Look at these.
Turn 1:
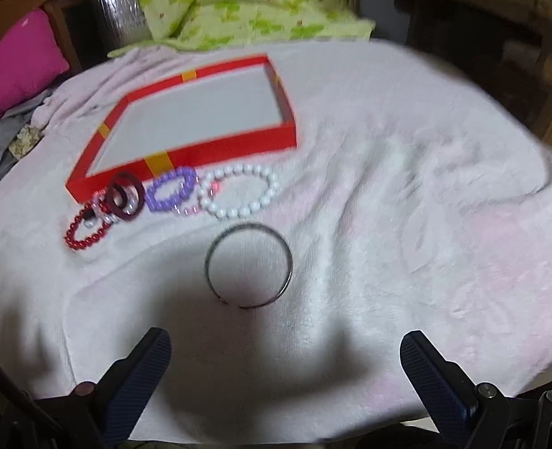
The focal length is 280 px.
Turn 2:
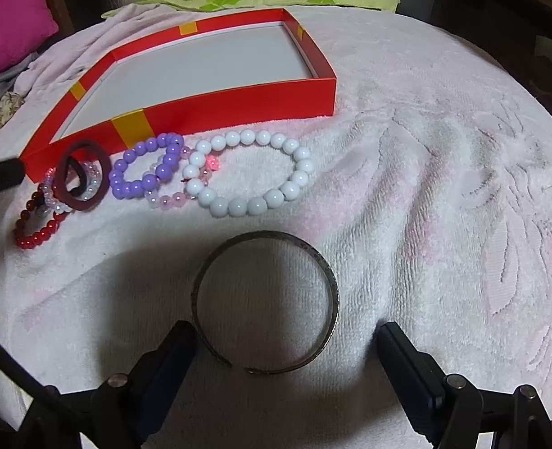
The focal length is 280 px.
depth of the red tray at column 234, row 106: 0.163 metres
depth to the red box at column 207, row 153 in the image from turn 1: 0.253 metres
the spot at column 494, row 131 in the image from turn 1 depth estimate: 0.288 metres
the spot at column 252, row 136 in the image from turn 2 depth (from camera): 0.158 metres
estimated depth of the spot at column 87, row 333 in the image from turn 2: 0.109 metres
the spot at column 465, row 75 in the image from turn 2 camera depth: 0.255 metres
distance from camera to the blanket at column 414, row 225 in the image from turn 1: 0.198 metres
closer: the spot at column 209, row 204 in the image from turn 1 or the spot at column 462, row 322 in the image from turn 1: The spot at column 462, row 322 in the image from turn 1
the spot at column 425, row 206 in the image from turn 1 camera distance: 0.206 metres
